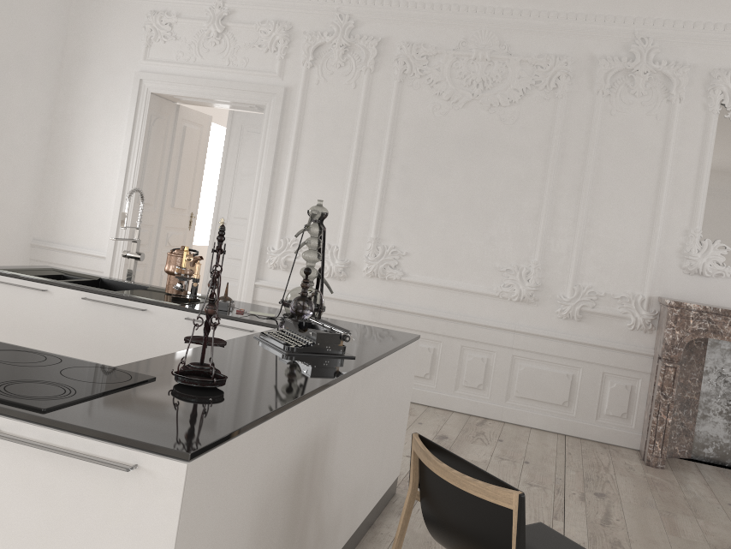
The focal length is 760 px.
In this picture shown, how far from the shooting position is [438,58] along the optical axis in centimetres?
650

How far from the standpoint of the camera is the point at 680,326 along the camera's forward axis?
5.61 meters

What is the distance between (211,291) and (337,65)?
4.69 meters

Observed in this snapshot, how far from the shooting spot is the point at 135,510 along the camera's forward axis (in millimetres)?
1707

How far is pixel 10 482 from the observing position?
1790mm

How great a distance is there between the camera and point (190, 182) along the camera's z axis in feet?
26.9

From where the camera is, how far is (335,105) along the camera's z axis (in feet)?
22.1

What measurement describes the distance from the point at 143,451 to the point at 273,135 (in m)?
5.42

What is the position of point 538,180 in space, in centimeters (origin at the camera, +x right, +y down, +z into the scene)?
(146, -79, 630)

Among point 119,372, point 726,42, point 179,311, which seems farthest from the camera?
point 726,42

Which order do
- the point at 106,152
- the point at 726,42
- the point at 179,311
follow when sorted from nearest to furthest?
the point at 179,311 < the point at 726,42 < the point at 106,152

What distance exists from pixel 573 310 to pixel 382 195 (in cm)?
189

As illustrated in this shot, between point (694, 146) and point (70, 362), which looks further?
point (694, 146)

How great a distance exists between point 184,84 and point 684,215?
461 cm

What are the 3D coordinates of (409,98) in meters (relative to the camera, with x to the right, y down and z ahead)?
(0.39, -1.55, 6.57)

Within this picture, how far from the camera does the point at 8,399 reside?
1.85m

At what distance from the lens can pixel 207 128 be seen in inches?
328

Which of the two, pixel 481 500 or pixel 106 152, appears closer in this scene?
pixel 481 500

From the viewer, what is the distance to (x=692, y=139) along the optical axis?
19.6ft

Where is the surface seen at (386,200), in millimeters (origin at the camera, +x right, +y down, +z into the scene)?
(185, -651, 6646)

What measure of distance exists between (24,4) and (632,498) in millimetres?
6519

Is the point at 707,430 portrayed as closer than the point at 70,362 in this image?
No

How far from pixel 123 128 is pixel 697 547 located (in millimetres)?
5943
